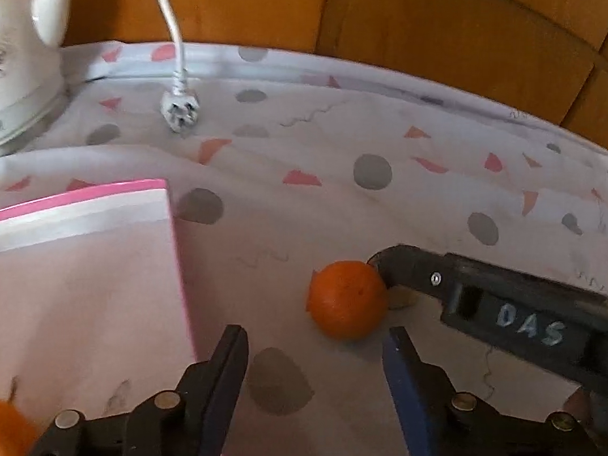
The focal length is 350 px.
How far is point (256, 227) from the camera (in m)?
0.205
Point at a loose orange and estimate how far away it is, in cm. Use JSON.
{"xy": [345, 299], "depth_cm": 15.6}
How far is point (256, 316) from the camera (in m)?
0.169
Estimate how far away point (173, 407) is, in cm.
7.1
